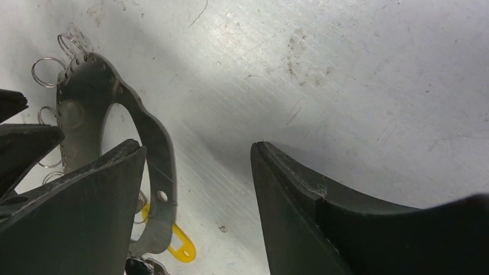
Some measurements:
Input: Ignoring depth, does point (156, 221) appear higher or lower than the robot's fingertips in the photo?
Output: lower
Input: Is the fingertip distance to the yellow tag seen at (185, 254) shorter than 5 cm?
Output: no
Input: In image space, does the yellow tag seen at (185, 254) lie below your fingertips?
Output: yes
